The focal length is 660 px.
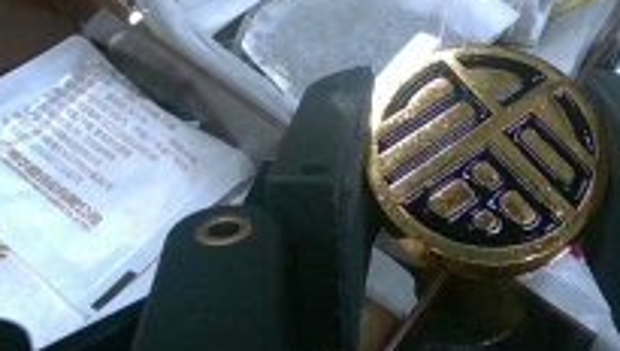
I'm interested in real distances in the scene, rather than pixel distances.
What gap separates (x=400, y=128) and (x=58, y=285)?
0.09m

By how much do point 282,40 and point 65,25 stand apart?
68mm

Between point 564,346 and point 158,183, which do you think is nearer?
point 564,346

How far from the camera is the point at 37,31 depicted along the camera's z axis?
0.577ft

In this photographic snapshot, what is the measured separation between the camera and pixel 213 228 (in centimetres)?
7.6

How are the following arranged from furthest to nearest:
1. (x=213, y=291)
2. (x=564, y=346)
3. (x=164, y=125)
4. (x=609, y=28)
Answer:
(x=164, y=125) → (x=609, y=28) → (x=564, y=346) → (x=213, y=291)

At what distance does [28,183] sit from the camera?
161mm

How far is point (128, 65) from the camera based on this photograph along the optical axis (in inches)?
6.71

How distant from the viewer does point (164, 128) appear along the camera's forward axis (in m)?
0.17

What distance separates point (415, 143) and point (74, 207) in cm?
9.5

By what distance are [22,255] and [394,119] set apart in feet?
0.31

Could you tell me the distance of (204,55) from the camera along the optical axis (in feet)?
0.47

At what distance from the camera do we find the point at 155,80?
0.16 meters

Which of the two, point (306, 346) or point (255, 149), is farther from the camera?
point (255, 149)

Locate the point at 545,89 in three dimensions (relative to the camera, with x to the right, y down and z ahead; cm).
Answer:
(3.4, -1.2, 9.0)

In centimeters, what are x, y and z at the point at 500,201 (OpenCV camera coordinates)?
(2.4, 0.3, 8.2)

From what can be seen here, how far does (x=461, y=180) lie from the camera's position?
8.5 centimetres

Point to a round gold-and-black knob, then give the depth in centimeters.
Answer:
(485, 158), 8.6 centimeters
